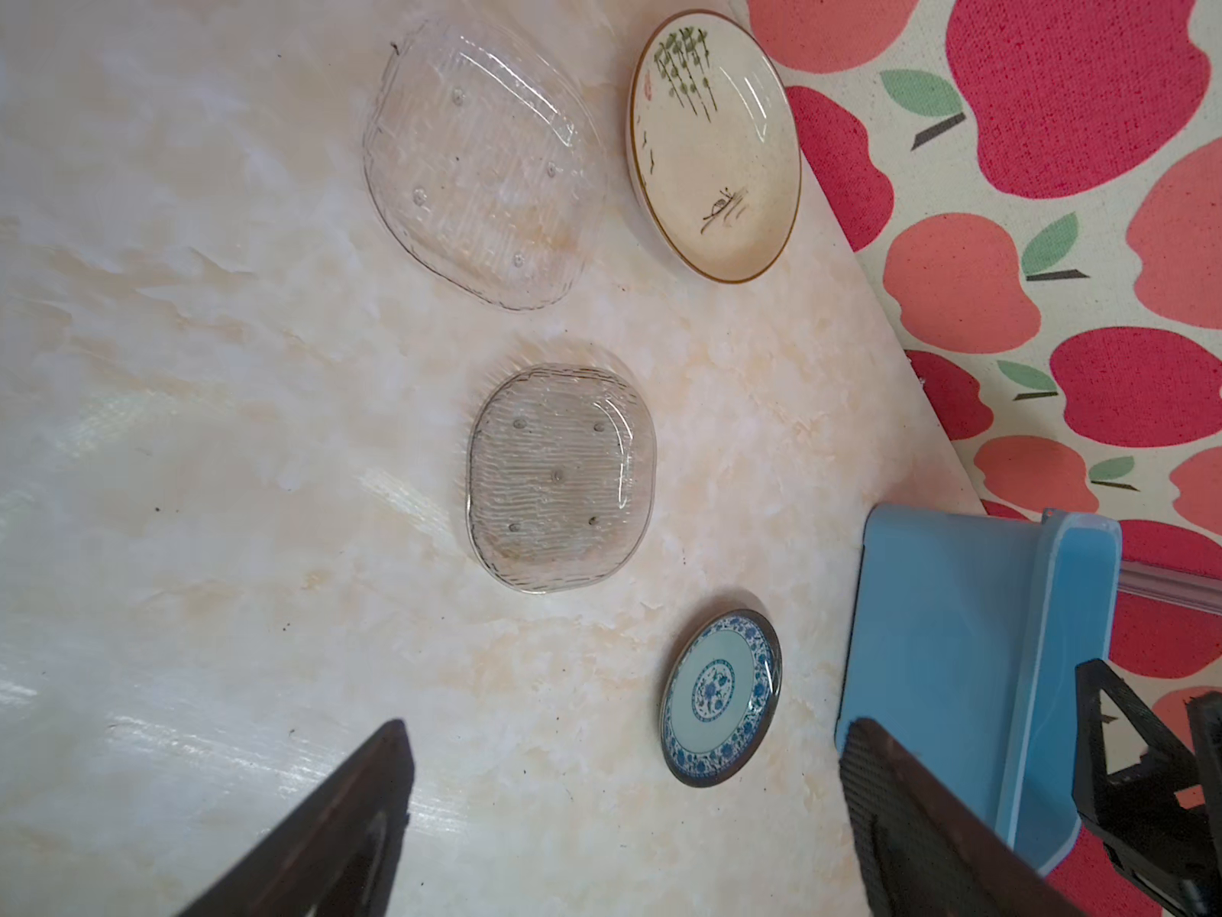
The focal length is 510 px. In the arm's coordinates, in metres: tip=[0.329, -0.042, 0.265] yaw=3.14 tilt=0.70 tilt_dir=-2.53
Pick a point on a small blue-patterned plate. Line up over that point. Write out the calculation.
Small blue-patterned plate: at (720, 695)
Going straight down, the gripper lands at: (379, 510)
Offset right in the picture ≈ 0.282 m
Offset up in the picture ≈ -0.198 m
Picture right, in the arm's axes = (cos(yaw), sin(yaw)) = (cos(3.14), sin(3.14)) = (-1.000, 0.002)
Picture up, in the arm's axes = (-sin(yaw), cos(yaw)) = (-0.002, -1.000)
Move = offset right * picture right + offset up * picture up = 0.282 * (-1.000, 0.002) + (-0.198) * (-0.002, -1.000) = (-0.282, 0.199) m
New position = tip + move = (0.329, -0.042) + (-0.282, 0.199) = (0.047, 0.157) m
Length of the move = sqrt((-0.282)^2 + 0.199^2) = 0.345 m
Lined up already (within 0.02 m)? 0.345 >= 0.02, so no
